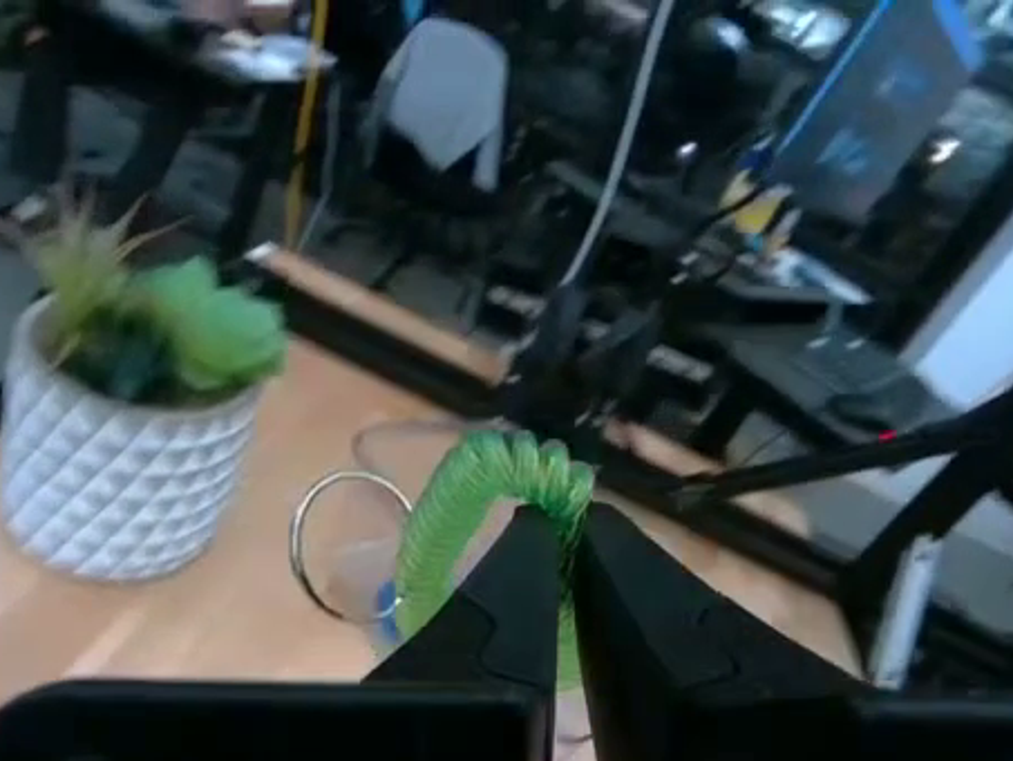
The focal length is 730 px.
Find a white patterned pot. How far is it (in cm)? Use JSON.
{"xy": [117, 468], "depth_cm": 37.2}
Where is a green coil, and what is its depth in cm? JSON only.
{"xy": [495, 468], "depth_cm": 10.4}
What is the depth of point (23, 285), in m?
2.118
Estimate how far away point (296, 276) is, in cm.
82.6
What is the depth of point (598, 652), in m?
0.075
